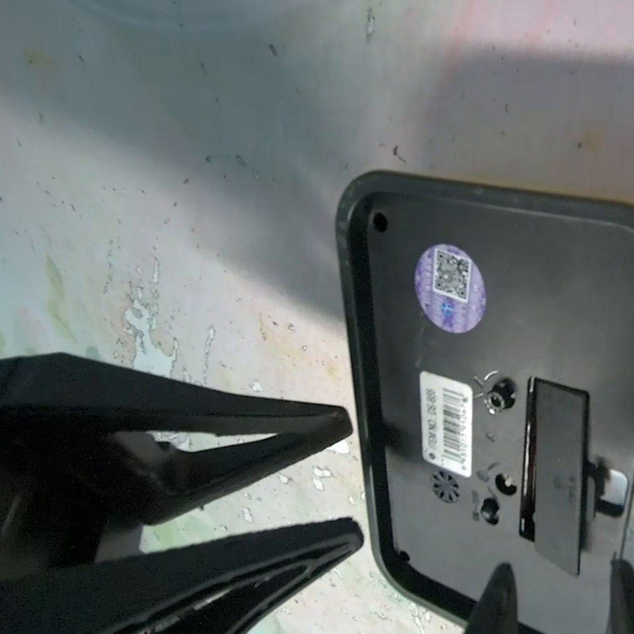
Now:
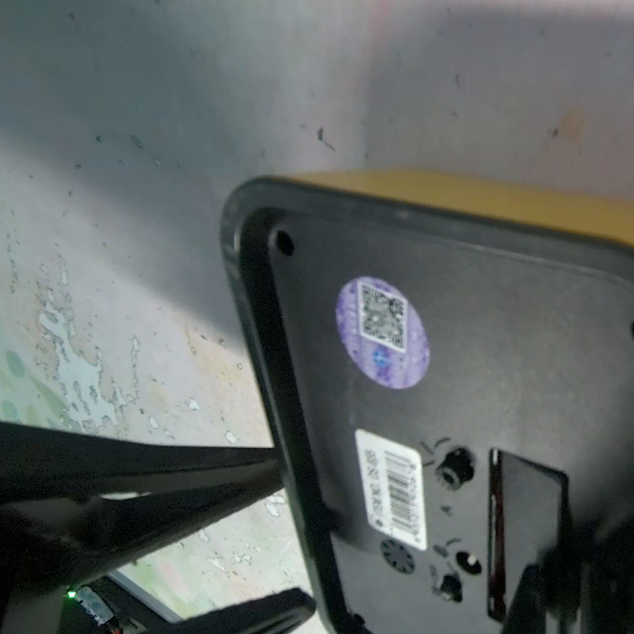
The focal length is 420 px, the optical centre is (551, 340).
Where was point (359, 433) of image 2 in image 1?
[423, 375]
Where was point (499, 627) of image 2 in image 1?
[528, 544]
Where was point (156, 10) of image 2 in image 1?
[274, 60]
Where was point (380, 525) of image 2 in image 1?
[432, 457]
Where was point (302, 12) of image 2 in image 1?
[389, 61]
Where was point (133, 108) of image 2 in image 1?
[242, 134]
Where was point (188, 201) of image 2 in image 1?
[278, 207]
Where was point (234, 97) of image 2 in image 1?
[327, 124]
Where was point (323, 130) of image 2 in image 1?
[398, 147]
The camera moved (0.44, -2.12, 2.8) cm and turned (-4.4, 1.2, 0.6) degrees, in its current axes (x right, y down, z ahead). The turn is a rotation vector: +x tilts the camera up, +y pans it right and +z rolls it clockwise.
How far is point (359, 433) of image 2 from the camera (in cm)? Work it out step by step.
Same point in image 1: (423, 375)
Lens distortion: small
With the camera's turn undone = (423, 375) rotated by (4.4, -1.2, -0.6) degrees = (414, 344)
Shift in y = 344 − 433 = -89 px
Pixels from centre = 344 − 340 = 4 px
Depth = (focal length × move down − pixels from centre × move ahead) ÷ shift = (420 × (-2.12) − 4 × 2.8) ÷ (-89) = (-890.4 − 11.2) ÷ (-89) = -901.6 ÷ (-89) = 10.1 cm
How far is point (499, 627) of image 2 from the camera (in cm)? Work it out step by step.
Same point in image 1: (528, 544)
Lens distortion: small, but non-square pixels can throw off triangulation
Depth ≈ 11.1 cm
